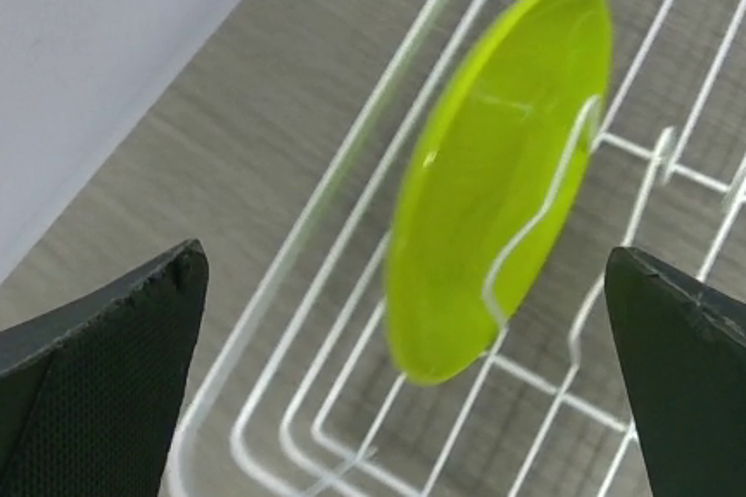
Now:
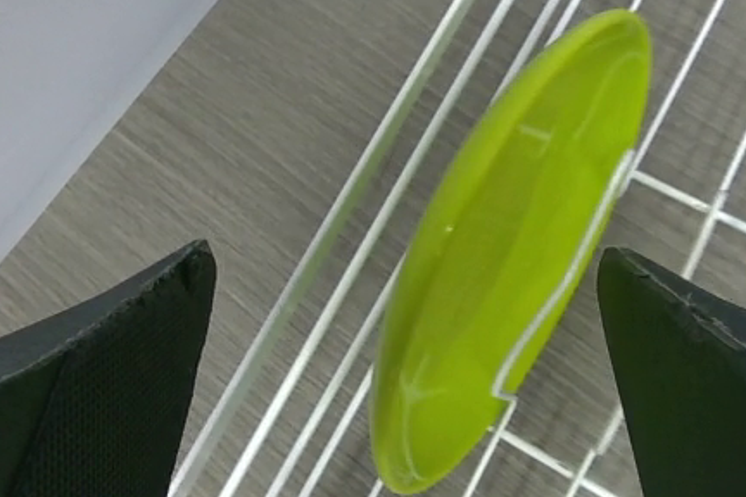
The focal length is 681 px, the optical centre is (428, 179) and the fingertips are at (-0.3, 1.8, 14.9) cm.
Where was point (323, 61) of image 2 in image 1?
[332, 51]
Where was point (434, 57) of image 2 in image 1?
[418, 40]
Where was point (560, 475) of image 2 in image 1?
[546, 394]
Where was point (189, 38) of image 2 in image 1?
[214, 35]
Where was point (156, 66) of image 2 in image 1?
[184, 59]
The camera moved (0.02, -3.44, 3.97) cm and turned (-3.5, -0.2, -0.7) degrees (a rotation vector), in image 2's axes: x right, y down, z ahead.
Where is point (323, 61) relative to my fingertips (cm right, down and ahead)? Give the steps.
Same point in image 1: (332, 51)
Lens distortion: small
With the camera's turn undone = (332, 51) rotated by (3.5, 0.2, 0.7) degrees = (335, 6)
Parallax in y = 6 - 61 = -55 px
Pixels from centre = 6 - 179 = -173 px
Depth = (focal length * move down - pixels from centre * move ahead) / parallax = (681 * (-3.44) - (-173) * 3.97) / (-55) = (-2342.64 - (-686.81)) / (-55) = -1655.83 / (-55) = 30.1 cm
Right of the camera = (x - centre x) * depth / focal length = (323 - 428) * 30.1 / 681 = -4.6 cm
Down from the camera = (y - centre y) * depth / focal length = (61 - 179) * 30.1 / 681 = -5.2 cm
From the fingertips = (right, down, depth) - fingertips = (-4.6, -5.2, 30.1) - (-0.3, 1.8, 14.9) = (-4.3, -7.0, 15.2) cm
If I closed now, would that point be between the fingertips? no
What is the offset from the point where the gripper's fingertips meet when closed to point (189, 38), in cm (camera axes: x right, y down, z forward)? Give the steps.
Same point in image 1: (214, 35)
Lens distortion: small
With the camera's turn undone = (214, 35) rotated by (3.5, 0.2, 0.7) degrees = (215, -12)
Parallax in y = -12 - 38 = -50 px
Pixels from centre = -12 - 179 = -191 px
Depth = (focal length * move down - pixels from centre * move ahead) / parallax = (681 * (-3.44) - (-191) * 3.97) / (-50) = (-2342.64 - (-758.27)) / (-50) = -1584.37 / (-50) = 31.7 cm
Right of the camera = (x - centre x) * depth / focal length = (189 - 428) * 31.7 / 681 = -11.1 cm
Down from the camera = (y - centre y) * depth / focal length = (38 - 179) * 31.7 / 681 = -6.6 cm
From the fingertips = (right, down, depth) - fingertips = (-11.1, -6.6, 31.7) - (-0.3, 1.8, 14.9) = (-10.8, -8.4, 16.8) cm
If I closed now, would that point be between the fingertips? no
